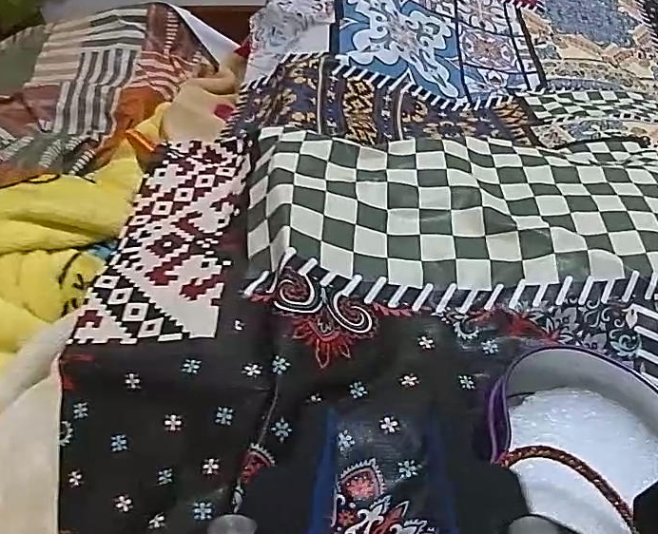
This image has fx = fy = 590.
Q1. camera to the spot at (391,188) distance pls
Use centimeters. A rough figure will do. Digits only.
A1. 27

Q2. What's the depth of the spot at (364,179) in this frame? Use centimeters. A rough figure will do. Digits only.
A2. 28

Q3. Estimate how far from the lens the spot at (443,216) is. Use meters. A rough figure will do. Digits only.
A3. 0.26

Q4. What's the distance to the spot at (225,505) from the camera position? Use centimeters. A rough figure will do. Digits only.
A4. 18

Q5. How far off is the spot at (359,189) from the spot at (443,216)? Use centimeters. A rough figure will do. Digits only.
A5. 4

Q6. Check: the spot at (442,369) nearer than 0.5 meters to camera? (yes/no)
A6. yes

